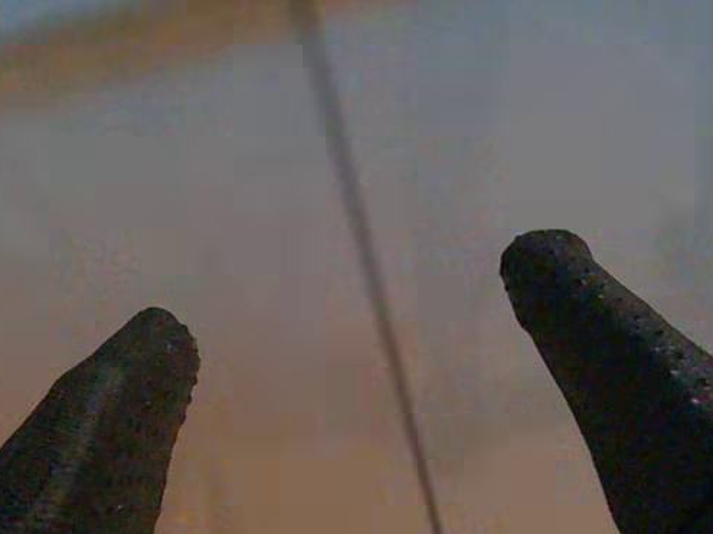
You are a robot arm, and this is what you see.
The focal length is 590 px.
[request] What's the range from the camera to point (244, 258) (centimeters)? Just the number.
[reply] 20.8
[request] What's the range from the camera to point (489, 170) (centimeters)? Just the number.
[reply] 18.7
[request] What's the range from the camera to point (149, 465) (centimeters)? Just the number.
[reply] 7.8
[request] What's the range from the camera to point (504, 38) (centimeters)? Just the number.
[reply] 15.7
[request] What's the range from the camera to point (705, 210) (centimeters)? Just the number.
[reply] 20.5
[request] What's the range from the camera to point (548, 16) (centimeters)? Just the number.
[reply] 15.4
